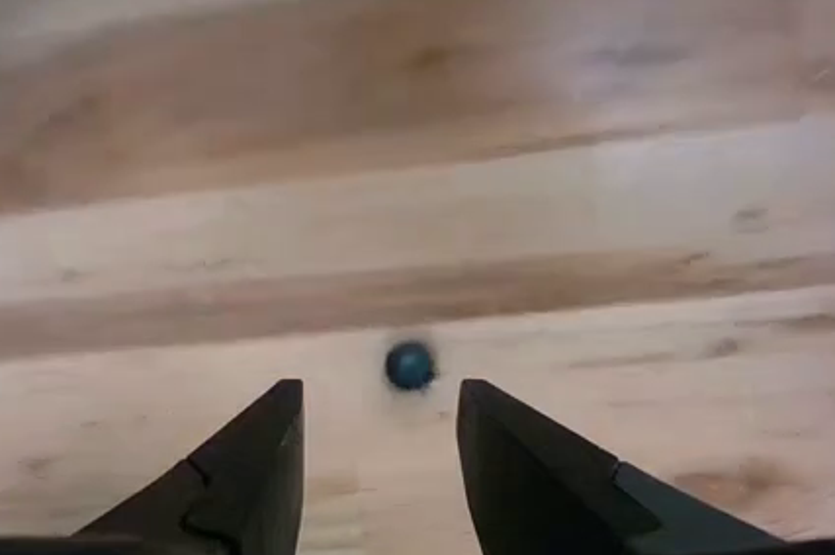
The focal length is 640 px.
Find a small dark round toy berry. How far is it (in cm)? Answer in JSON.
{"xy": [411, 356], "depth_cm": 17.2}
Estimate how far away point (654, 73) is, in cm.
14.9
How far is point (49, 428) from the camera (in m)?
0.199
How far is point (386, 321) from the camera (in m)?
0.177
